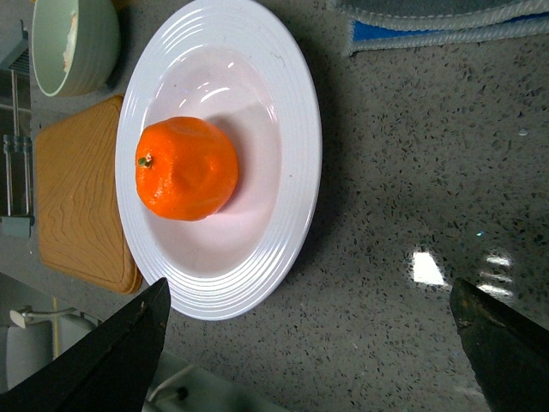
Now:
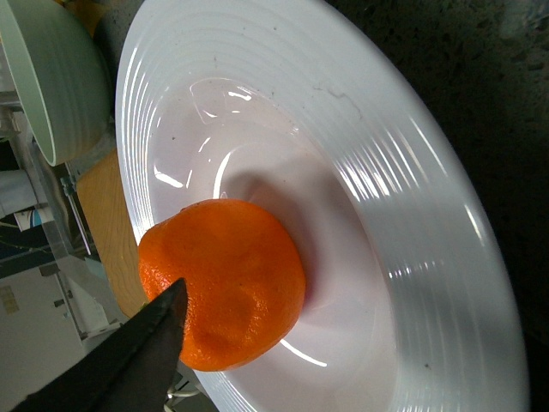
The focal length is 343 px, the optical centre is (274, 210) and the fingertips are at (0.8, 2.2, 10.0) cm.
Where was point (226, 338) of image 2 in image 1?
[189, 183]
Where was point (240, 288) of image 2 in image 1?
[204, 157]
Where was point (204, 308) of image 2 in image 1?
[181, 160]
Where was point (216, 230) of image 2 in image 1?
[197, 127]
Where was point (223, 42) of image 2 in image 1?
[234, 29]
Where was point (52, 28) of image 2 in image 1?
out of view
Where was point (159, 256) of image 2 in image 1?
[162, 129]
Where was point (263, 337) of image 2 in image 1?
[209, 191]
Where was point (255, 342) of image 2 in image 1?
[204, 191]
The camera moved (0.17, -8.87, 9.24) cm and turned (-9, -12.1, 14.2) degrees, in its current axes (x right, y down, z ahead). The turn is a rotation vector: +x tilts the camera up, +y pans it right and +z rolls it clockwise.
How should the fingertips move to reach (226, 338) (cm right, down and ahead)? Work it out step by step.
Match in image 1: (189, 183)
Lens distortion: small
With the camera's turn undone = (189, 183) rotated by (9, 12.1, -14.2) degrees = (251, 143)
Disparity in y = 143 - 338 = -195 px
Pixels from centre = 143 - 210 = -67 px
Depth = (focal length * move down - pixels from centre * move ahead) / disparity = (343 * (-8.87) - (-67) * 9.24) / (-195) = (-3042.41 - (-619.08)) / (-195) = -2423.33 / (-195) = 12.4 cm
Right of the camera = (x - centre x) * depth / focal length = (226 - 274) * 12.4 / 343 = -1.7 cm
Down from the camera = (y - centre y) * depth / focal length = (338 - 210) * 12.4 / 343 = 4.6 cm
Offset = (right, down, depth) - fingertips = (-1.7, 4.6, 12.4) - (0.8, 2.2, 10.0) = (-2.5, 2.4, 2.4) cm
Would closing now pinch that exact spot? no
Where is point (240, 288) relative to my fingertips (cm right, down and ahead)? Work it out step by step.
Match in image 1: (204, 157)
Lens distortion: small
With the camera's turn undone = (204, 157) rotated by (9, 12.1, -14.2) degrees = (258, 113)
Disparity in y = 113 - 288 = -175 px
Pixels from centre = 113 - 210 = -97 px
Depth = (focal length * move down - pixels from centre * move ahead) / disparity = (343 * (-8.87) - (-97) * 9.24) / (-175) = (-3042.41 - (-896.28)) / (-175) = -2146.13 / (-175) = 12.3 cm
Right of the camera = (x - centre x) * depth / focal length = (240 - 274) * 12.3 / 343 = -1.2 cm
Down from the camera = (y - centre y) * depth / focal length = (288 - 210) * 12.3 / 343 = 2.8 cm
Offset = (right, down, depth) - fingertips = (-1.2, 2.8, 12.3) - (0.8, 2.2, 10.0) = (-2.0, 0.6, 2.3) cm
Would closing now pinch that exact spot? no
